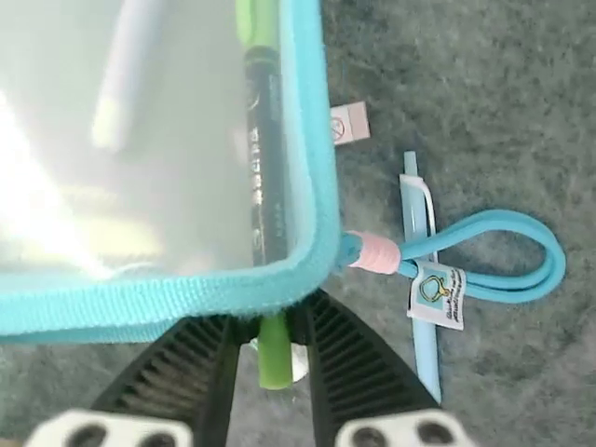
How far from the camera would you say the surface at 157,373 is? (in millimetres) Leave out the unit.
=> 89
Compute the depth of the pouch at pixel 141,140 in camera coordinates. (in millimetres) Leave out the unit.
=> 159
Work out how much farther the surface at 454,405 lies from the camera than the surface at 45,56 does. (in millimetres) Leave out the unit.
=> 58
